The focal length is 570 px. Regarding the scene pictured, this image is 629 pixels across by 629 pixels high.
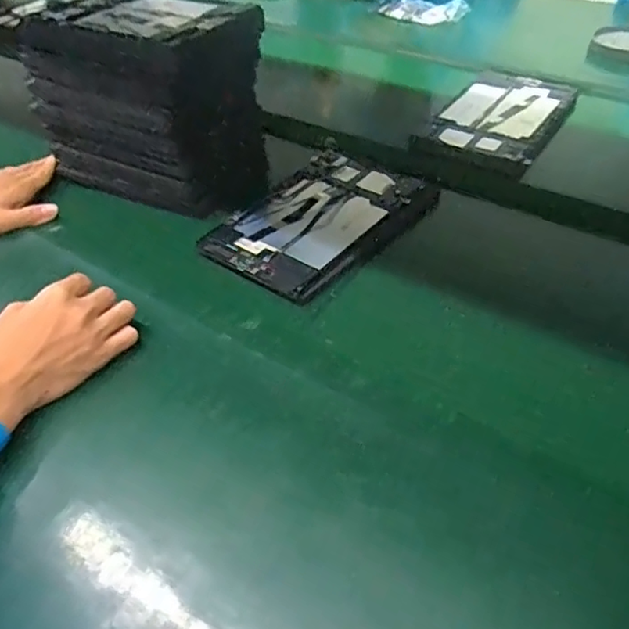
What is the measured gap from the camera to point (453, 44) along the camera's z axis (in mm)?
1245

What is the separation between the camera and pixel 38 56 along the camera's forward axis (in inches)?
25.93

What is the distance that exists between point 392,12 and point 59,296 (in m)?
0.90

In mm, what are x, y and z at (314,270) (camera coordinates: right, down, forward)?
(0, -45, 581)

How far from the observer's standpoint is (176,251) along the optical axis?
0.62 metres

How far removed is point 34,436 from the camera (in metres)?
0.46

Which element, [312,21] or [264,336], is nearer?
[264,336]

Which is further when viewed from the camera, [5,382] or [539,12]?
[539,12]

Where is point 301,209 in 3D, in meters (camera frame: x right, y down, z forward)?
(-0.015, -0.121, 0.655)

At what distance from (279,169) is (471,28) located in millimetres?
726

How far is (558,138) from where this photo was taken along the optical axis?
1110mm

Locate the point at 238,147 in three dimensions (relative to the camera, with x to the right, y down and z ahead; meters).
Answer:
(-0.092, -0.201, 0.687)

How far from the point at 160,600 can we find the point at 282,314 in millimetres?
261

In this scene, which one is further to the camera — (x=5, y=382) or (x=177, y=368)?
(x=177, y=368)

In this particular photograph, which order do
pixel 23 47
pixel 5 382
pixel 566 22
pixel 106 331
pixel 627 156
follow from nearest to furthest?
pixel 5 382 → pixel 106 331 → pixel 23 47 → pixel 627 156 → pixel 566 22

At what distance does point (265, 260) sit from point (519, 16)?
37.46 inches

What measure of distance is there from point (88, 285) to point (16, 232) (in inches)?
8.12

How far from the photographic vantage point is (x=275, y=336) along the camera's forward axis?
52.3 centimetres

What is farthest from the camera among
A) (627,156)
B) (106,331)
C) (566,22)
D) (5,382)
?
(566,22)

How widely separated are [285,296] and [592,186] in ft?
2.71

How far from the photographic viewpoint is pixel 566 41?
1195 mm

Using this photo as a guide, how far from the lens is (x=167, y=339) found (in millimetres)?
527

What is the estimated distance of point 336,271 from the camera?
1.906 ft
